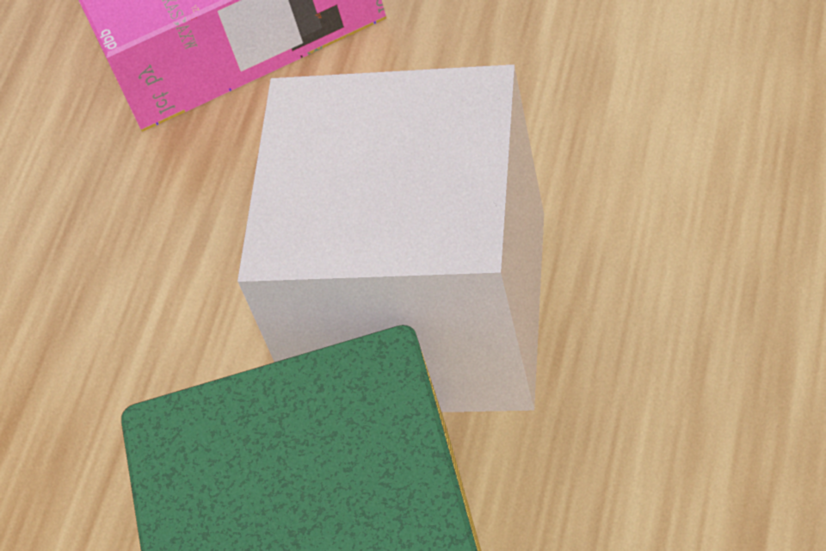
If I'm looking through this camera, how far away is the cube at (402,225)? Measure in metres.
Around 0.356 m
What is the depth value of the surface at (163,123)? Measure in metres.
Around 0.455 m
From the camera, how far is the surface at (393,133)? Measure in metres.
Around 0.370 m
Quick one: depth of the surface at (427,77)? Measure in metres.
Around 0.377 m
